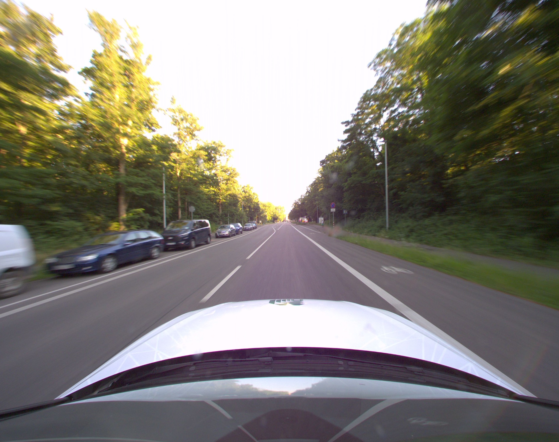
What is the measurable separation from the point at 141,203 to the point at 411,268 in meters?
22.4

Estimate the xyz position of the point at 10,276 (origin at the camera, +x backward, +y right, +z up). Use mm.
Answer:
(-5087, -6643, -1352)

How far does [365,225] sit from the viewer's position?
931 inches

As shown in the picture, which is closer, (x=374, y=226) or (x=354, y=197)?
(x=374, y=226)

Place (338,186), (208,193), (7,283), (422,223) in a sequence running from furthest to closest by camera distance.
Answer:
(208,193) > (338,186) > (422,223) > (7,283)

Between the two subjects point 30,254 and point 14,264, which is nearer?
point 14,264

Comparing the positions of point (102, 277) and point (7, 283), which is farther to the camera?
point (102, 277)

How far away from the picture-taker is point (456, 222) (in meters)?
12.2

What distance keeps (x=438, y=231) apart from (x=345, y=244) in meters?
5.65

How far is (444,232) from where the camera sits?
1205 cm

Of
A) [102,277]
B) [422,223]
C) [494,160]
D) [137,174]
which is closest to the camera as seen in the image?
[102,277]

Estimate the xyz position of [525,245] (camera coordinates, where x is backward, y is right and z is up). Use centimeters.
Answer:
(-868, 1004, -103)

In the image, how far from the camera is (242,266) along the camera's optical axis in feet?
24.1

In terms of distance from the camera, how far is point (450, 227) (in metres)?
12.1

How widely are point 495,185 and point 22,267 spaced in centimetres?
1833

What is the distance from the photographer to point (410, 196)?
16444mm

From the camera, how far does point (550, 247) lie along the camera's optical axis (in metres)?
7.86

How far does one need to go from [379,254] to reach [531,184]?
6.34 metres

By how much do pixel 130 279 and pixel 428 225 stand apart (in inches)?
655

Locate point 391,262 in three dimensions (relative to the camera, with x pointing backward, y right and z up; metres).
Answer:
(-7.86, 4.08, -1.57)

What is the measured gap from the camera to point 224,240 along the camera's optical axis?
64.4 ft

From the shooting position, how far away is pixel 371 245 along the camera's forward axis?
1159 cm

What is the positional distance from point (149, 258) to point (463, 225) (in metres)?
18.0
